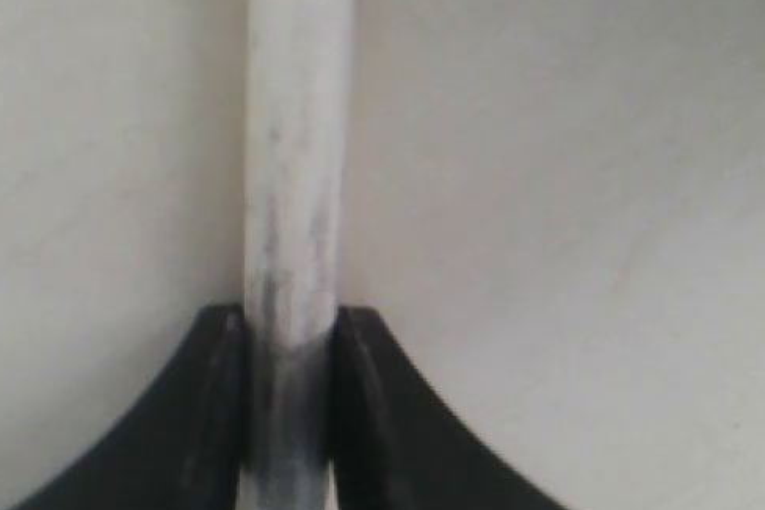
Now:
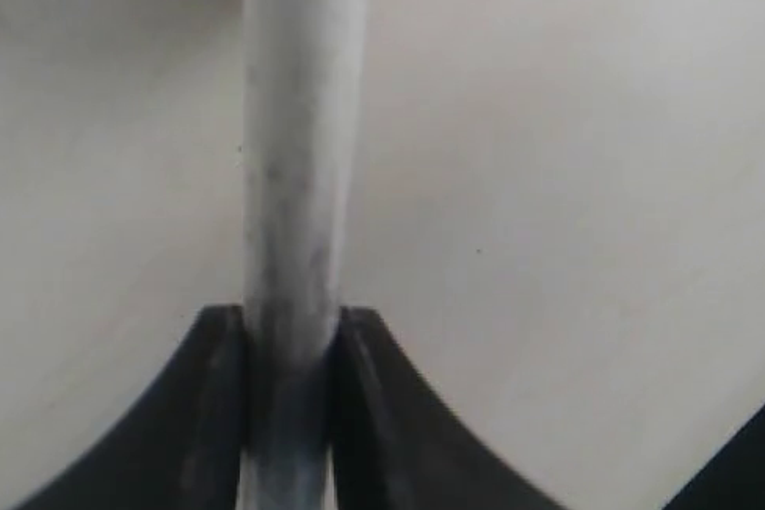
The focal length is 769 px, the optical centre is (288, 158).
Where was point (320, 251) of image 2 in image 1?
moved
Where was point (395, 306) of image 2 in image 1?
out of view
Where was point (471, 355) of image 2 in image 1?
out of view
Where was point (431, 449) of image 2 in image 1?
on the gripper
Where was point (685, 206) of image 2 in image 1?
out of view
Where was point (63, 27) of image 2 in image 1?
out of view
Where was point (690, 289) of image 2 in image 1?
out of view
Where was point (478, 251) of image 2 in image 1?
out of view
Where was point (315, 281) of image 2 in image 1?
moved
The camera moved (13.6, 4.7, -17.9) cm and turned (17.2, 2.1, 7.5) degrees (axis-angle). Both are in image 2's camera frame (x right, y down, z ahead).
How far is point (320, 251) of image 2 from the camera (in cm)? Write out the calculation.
Same point in image 1: it moved, so can't triangulate
Estimated depth ~ 10.5 cm
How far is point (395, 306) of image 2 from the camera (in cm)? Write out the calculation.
Same point in image 1: out of view, so can't triangulate
Estimated depth ~ 30.0 cm
